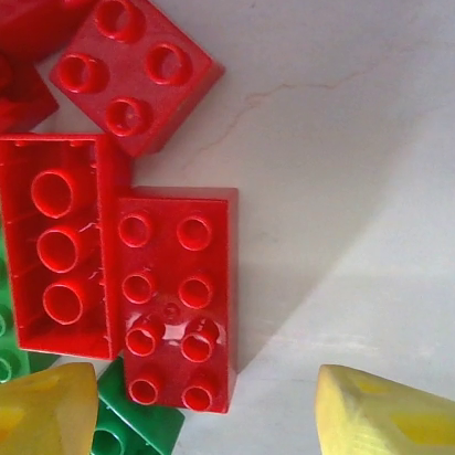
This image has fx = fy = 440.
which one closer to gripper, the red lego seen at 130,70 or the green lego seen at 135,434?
The green lego.

